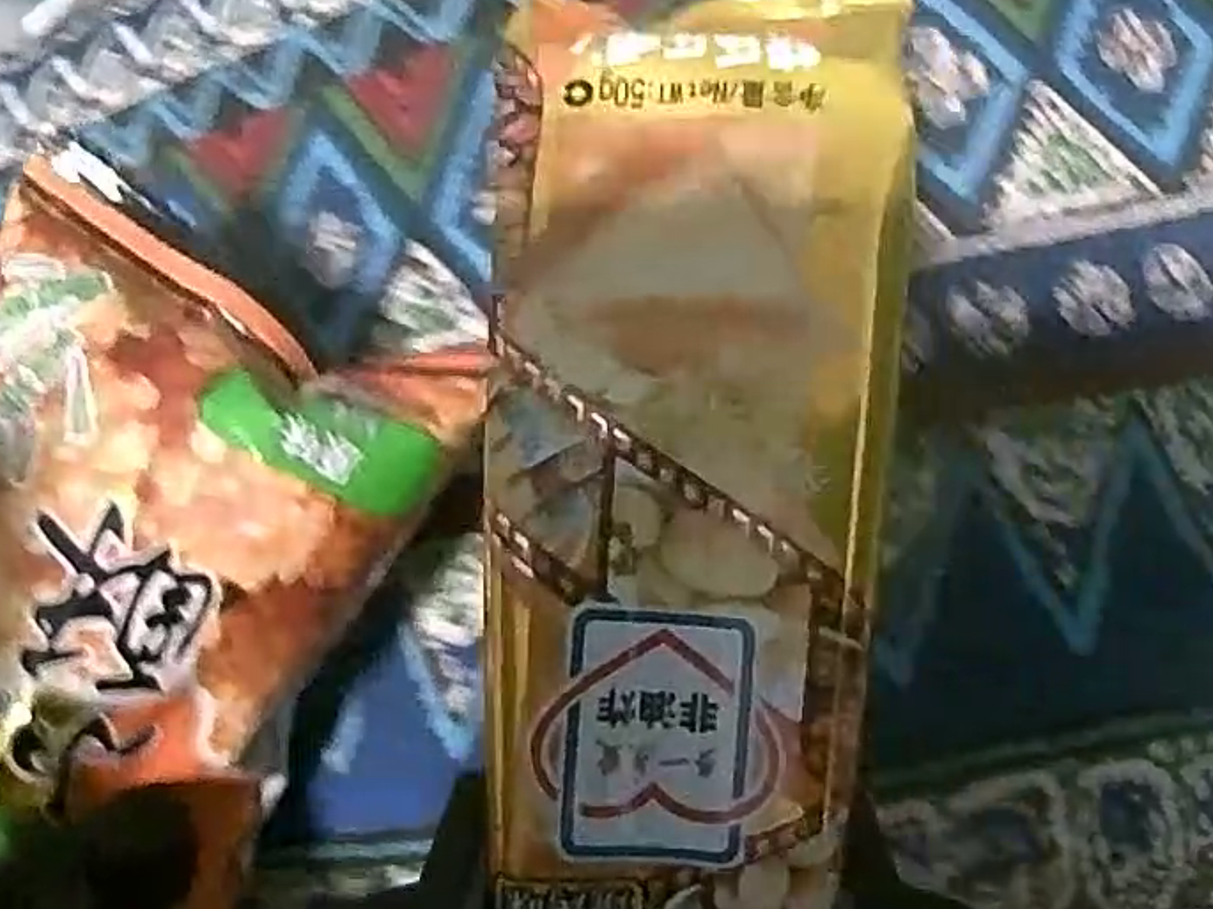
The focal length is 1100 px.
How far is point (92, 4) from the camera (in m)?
0.295
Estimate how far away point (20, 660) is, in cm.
11.6
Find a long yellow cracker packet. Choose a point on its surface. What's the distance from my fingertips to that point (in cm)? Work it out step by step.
Where the fingertips would meet: at (667, 837), depth ≈ 12.9 cm
Long yellow cracker packet: at (698, 176), depth ≈ 9.4 cm
Ahead = object depth - fingertip depth = 9.4 - 12.9 = -3.5 cm
Right of the fingertips ≈ 0.3 cm
Down from the fingertips ≈ -6.9 cm
Straight-line distance = √(ahead² + right² + down²) = √((-3.5)² + 0.3² + (-6.9)²) = 7.7 cm
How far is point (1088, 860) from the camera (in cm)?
13.8
